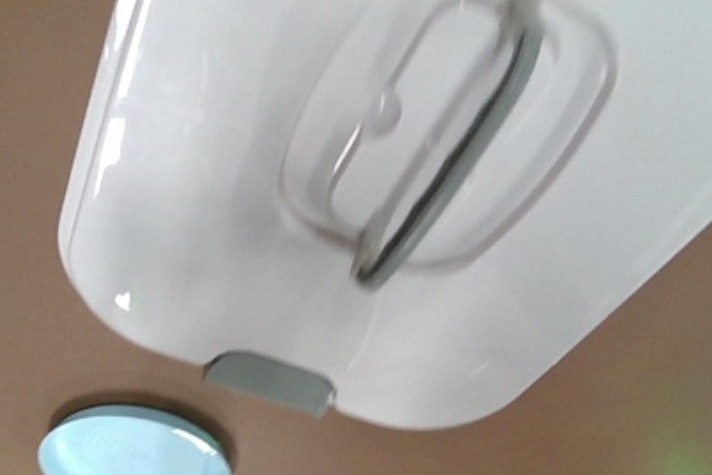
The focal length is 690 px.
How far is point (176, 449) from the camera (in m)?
0.65
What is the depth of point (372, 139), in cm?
25.1
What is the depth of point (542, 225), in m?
0.27
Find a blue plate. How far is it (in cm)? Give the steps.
Location: (128, 461)
Edges: (39, 463), (227, 463)
Span in the image = 227 − 39 = 188 px
Real span ≈ 18.5 cm
Distance = focal length × real span / span in the image = 690 × 18.5 / 188 = 67.9 cm
